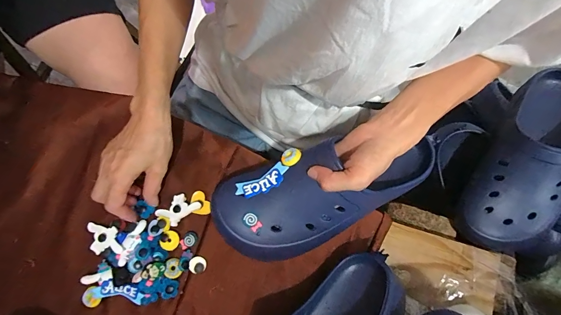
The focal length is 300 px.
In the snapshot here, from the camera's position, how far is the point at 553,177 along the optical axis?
0.376 meters

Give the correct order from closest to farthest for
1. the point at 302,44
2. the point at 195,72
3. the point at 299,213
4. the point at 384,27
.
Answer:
the point at 384,27
the point at 302,44
the point at 299,213
the point at 195,72

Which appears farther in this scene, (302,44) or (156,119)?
(156,119)

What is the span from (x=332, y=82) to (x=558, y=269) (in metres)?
0.801

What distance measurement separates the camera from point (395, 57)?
0.808 feet

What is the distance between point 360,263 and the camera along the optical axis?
14.06 inches

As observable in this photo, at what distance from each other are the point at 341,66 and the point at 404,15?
0.067 m

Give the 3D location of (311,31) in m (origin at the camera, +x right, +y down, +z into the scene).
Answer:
(0.027, -0.107, 0.256)

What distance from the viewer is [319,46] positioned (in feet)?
0.853

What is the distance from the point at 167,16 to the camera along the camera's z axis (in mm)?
363

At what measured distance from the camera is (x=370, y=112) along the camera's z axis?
1.448ft

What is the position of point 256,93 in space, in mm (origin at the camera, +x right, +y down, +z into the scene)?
(-36, -96, 451)

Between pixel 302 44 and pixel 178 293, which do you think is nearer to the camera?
pixel 302 44

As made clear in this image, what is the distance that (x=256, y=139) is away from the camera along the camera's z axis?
1.816 ft

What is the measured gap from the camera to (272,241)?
1.121 feet

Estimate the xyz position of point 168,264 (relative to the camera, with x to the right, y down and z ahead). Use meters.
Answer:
(-0.143, 0.137, 0.383)

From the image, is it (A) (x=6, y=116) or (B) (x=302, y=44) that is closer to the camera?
(B) (x=302, y=44)

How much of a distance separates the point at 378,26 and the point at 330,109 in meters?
0.212

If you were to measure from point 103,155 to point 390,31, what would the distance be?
1.070 ft

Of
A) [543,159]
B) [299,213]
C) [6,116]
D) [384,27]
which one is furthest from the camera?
[6,116]

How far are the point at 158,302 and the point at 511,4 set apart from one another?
0.470m

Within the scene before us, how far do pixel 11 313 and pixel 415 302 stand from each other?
487 mm

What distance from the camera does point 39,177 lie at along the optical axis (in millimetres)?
410
